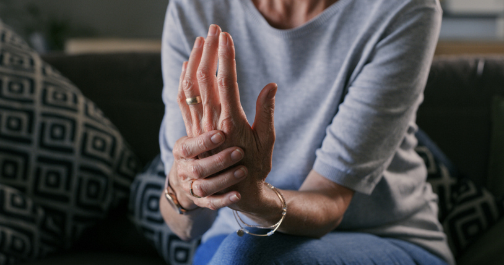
**Question:** How far off is the beaded bracelet seen at (272, 227) from whoever took this picture? Use m.
**Answer:** 0.542

**Question:** Width of the beaded bracelet seen at (272, 227) please. Use m.
**Answer:** 0.065

